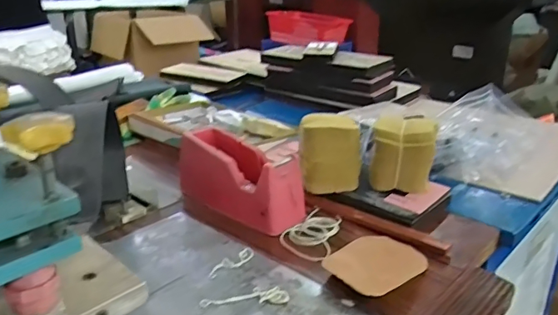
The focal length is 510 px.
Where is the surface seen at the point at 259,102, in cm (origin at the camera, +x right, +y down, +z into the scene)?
(-4.8, -13.5, 122.9)

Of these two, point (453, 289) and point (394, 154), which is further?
point (394, 154)

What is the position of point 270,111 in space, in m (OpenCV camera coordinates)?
(-0.021, -0.112, 1.223)

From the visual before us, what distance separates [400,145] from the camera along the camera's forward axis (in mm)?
672

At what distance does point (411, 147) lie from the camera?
2.185 ft

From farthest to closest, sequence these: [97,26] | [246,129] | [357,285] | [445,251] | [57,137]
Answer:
[97,26], [246,129], [445,251], [357,285], [57,137]

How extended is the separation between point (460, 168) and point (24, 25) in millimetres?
2109

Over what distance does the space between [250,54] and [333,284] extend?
918 millimetres

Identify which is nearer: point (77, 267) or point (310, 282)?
point (77, 267)

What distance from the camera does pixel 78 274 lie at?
386 millimetres

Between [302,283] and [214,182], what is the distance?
7.91 inches

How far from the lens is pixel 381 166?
69.7 centimetres

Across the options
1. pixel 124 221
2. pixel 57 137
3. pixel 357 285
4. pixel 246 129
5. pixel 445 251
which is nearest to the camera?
pixel 57 137

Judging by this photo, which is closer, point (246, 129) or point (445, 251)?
point (445, 251)

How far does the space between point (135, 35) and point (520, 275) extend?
5.875 feet

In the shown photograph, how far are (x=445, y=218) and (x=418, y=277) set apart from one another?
0.603 feet

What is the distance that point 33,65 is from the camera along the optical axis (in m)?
2.11

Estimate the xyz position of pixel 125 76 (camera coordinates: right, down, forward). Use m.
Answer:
(-0.367, -0.194, 1.211)

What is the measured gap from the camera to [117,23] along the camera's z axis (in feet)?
8.07

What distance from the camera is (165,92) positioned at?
1054mm

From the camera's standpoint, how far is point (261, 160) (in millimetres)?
695

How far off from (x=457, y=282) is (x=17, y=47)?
206.2 cm

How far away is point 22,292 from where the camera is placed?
12.38 inches
